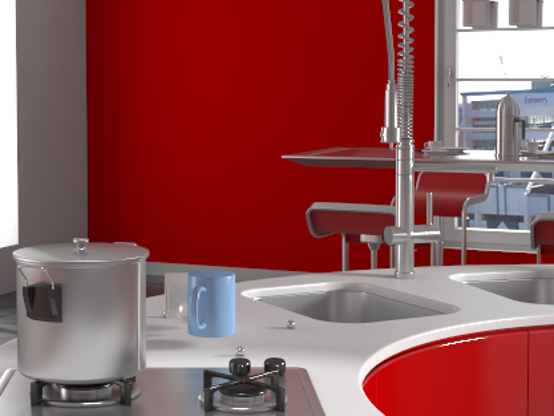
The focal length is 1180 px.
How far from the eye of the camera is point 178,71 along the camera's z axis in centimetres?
803

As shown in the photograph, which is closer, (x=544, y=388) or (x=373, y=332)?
(x=373, y=332)

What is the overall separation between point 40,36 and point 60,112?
0.57 meters

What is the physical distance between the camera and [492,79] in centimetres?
741

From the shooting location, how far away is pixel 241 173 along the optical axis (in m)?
7.94

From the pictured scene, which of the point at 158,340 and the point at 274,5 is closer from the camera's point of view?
the point at 158,340

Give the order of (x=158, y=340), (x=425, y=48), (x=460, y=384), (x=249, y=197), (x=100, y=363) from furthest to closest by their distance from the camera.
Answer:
(x=249, y=197), (x=425, y=48), (x=460, y=384), (x=158, y=340), (x=100, y=363)

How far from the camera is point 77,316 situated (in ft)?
5.06

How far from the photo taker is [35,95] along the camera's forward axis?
7.67 m

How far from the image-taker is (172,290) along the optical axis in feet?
6.75

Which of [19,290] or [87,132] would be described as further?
[87,132]

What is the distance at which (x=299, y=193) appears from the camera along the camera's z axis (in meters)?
7.81

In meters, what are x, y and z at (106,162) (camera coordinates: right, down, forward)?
(-1.21, -0.32, 8.30)

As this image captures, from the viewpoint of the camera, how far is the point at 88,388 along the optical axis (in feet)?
5.25

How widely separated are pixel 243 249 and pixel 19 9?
2.18 meters

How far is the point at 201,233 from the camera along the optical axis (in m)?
8.09

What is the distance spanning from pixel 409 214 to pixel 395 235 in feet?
0.19

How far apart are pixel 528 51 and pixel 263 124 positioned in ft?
5.75

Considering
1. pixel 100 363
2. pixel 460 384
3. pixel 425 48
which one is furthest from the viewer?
pixel 425 48

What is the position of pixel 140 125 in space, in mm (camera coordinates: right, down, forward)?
(-957, -575, 8174)

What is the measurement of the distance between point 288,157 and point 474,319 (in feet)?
10.4

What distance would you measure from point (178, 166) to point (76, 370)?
259 inches

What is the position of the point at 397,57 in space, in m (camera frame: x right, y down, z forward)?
(0.76, -0.95, 7.49)
